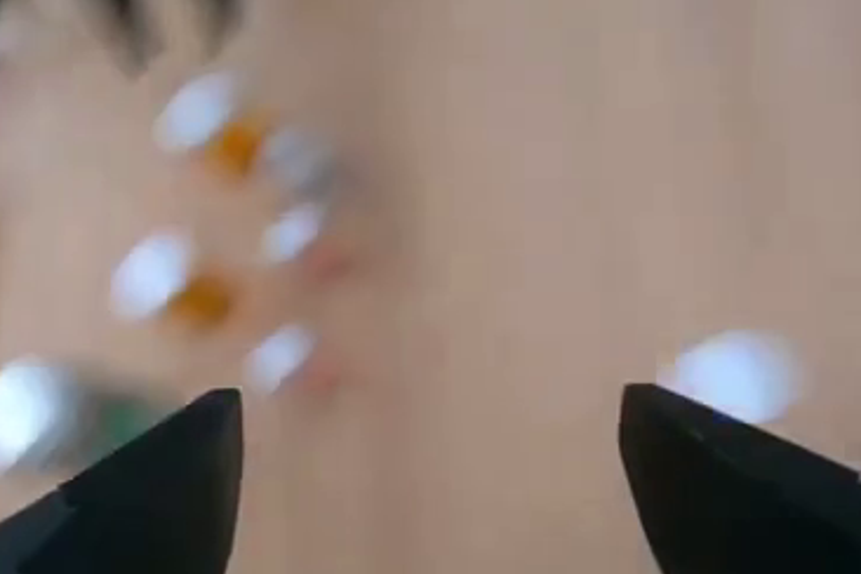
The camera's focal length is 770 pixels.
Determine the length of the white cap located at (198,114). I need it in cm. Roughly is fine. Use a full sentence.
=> The longest measurement of the white cap located at (198,114) is around 7 cm.
